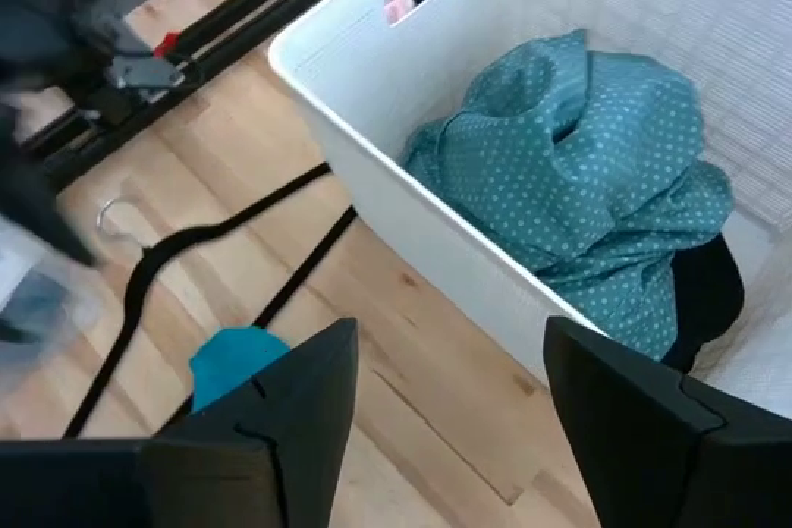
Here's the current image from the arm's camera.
Operator: I'd like to know the vertical offset, gripper frame, from my fingers' line to the large teal dotted garment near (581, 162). (Unit: m) Return JSON. Use signs: + is up.
Robot: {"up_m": 0.012}
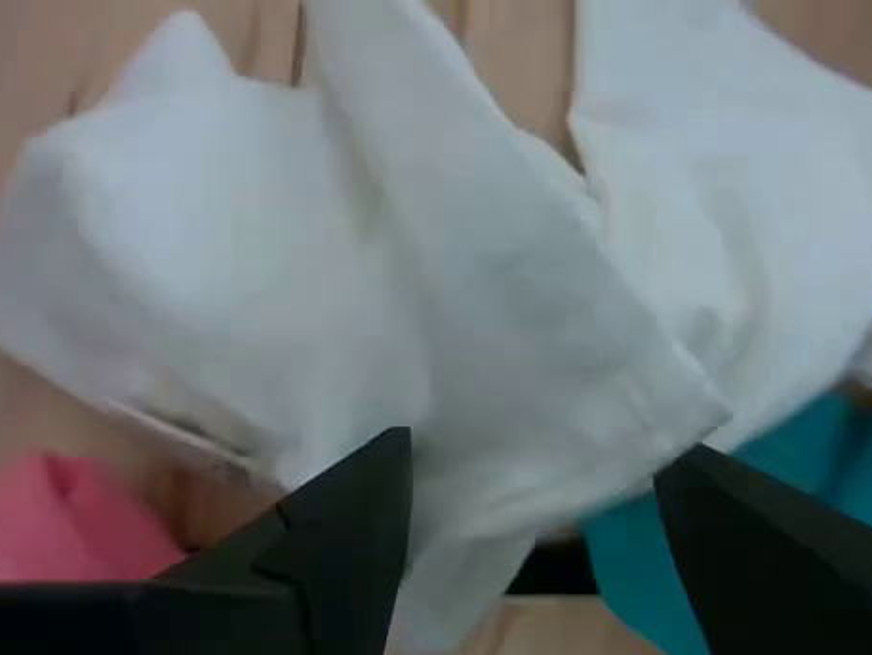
Operator: I'd like to know the vertical offset, gripper frame, from my fingers' line to the white socks near (435, 326). (Unit: m) Return JSON. Count up as positive.
Robot: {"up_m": 0.020}
